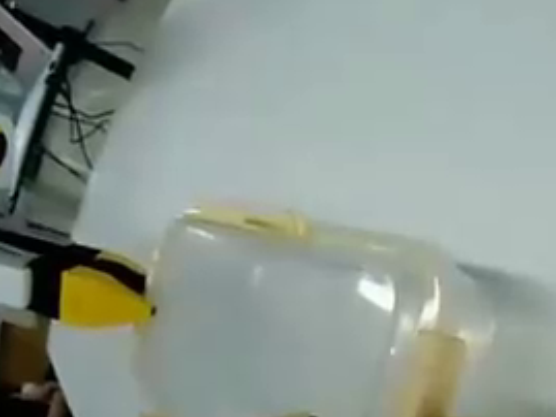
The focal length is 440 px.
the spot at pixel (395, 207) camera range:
0.219 m
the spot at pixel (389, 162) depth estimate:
0.232 m
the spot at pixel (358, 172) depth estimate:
0.246 m
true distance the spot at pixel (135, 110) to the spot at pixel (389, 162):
0.514 m
